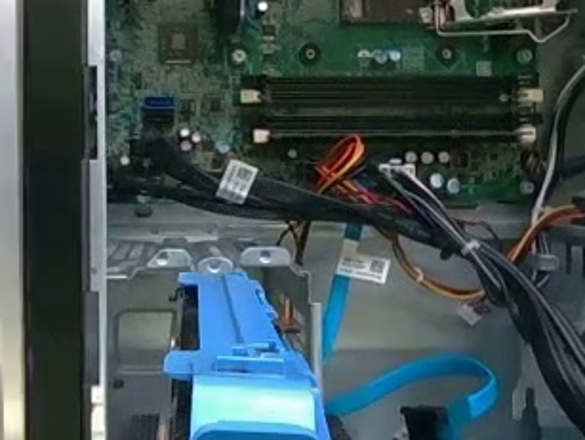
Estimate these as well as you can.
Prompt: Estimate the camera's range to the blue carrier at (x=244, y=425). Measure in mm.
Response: That's 111 mm.

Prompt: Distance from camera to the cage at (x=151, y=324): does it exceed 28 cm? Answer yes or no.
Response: yes

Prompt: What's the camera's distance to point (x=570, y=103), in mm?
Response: Its depth is about 430 mm.

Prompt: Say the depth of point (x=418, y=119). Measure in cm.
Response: Close to 41.3 cm.

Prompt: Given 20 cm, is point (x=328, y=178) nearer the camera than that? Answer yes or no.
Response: no

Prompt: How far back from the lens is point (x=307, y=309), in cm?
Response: That's 28.4 cm.

